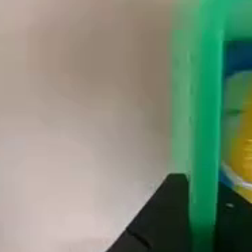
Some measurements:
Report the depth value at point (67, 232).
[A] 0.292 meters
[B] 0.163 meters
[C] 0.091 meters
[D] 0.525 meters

B

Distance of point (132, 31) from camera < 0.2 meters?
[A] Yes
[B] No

A

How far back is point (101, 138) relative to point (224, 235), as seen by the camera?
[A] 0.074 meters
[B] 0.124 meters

A

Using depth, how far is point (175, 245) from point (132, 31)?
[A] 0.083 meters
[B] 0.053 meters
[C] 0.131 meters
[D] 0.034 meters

A

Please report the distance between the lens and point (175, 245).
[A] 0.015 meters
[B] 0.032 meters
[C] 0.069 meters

C

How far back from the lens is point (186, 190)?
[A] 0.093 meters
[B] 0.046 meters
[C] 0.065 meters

A

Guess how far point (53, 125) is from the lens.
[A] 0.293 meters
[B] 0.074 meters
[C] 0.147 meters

C

